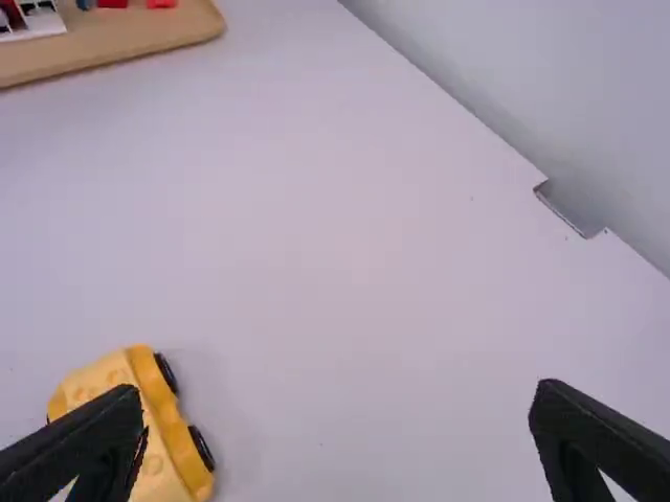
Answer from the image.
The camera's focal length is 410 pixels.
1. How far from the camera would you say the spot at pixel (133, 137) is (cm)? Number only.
35.7
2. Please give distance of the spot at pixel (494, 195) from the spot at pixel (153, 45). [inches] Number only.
14.4
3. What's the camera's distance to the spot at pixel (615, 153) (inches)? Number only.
13.9
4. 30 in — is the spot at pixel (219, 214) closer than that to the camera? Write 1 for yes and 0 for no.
1
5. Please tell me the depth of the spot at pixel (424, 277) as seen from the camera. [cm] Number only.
31.2
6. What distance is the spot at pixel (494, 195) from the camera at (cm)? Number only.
36.8
